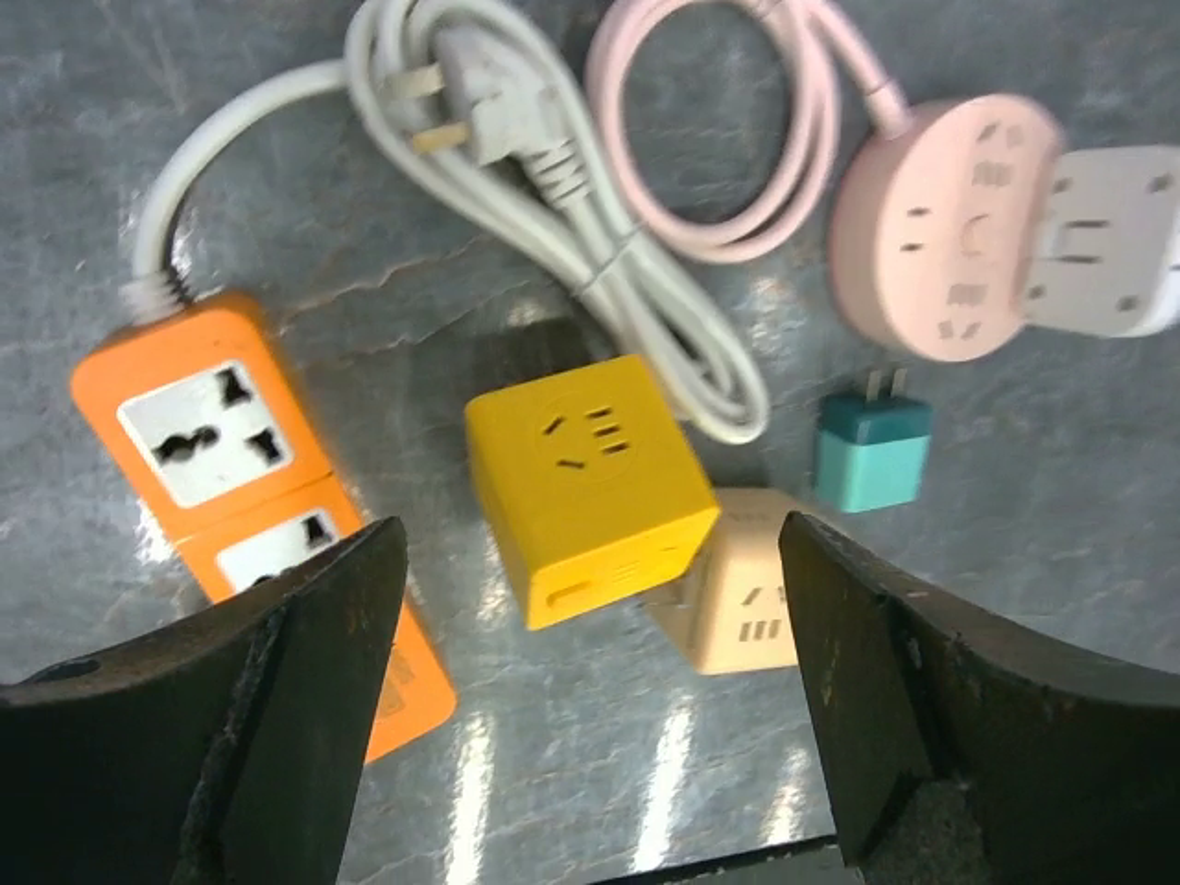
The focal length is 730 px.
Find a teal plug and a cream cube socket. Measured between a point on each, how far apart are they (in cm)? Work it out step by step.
Teal plug: pixel (874, 437), depth: about 29.4 cm
Cream cube socket: pixel (723, 613), depth: about 25.3 cm
Gap across the image: about 9.2 cm
Depth gap = 29.4 - 25.3 = 4.1 cm
Distance = sqrt(gap across the image^2 + depth gap^2) = sqrt(9.2^2 + 4.1^2) = 10.1 cm
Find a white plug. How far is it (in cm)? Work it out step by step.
Location: (1103, 271)
Opposite edges: (1100, 150), (1100, 334)
Apparent span = 334 - 150 = 184 px
True span: about 6.6 cm
Depth = focal length * true span / apparent span = 730 * 6.6 / 184 = 26.2 cm
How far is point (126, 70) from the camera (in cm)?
19.2
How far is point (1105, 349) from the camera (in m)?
0.371
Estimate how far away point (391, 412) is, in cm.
24.6
